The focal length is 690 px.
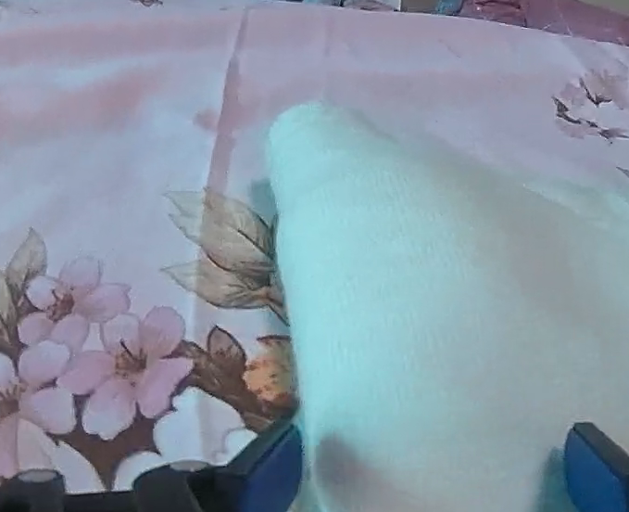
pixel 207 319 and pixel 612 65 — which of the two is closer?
pixel 207 319

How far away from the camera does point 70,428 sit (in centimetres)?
19.0

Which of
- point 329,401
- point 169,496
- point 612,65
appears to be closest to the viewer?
point 169,496

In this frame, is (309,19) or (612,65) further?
(612,65)

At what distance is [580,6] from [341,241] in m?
1.608

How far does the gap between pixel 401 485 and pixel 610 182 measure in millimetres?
274

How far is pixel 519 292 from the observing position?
0.627ft

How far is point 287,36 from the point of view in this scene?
0.412 meters

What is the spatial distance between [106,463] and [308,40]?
304mm

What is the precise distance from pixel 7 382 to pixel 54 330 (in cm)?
2.6

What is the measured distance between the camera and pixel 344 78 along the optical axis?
388mm

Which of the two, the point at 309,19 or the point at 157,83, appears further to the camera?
the point at 309,19

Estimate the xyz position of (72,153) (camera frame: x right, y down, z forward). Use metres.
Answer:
(-0.108, -0.045, 0.291)

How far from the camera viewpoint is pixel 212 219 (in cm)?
27.3

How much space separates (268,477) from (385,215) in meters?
0.109

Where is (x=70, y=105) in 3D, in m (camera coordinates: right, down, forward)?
(-0.121, -0.073, 0.319)

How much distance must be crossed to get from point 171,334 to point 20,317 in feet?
0.176

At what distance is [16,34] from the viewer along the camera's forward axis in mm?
366

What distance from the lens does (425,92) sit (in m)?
0.394

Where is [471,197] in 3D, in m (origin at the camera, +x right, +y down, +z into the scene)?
(0.051, -0.019, 0.222)

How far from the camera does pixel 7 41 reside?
35.8 cm

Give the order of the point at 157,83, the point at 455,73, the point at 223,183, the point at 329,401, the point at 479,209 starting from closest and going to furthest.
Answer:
the point at 329,401 < the point at 479,209 < the point at 223,183 < the point at 157,83 < the point at 455,73

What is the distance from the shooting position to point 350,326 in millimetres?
185
